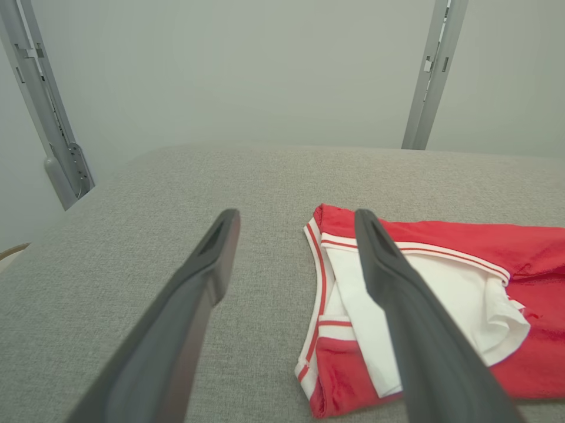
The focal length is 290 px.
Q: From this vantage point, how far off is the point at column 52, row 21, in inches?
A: about 26.0 in
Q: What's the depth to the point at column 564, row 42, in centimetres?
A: about 64.4 cm
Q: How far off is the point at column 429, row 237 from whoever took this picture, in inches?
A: about 10.5 in
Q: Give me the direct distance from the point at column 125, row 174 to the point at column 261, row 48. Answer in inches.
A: about 18.4 in
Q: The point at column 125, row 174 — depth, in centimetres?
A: about 43.9 cm
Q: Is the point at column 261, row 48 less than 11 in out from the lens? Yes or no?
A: no
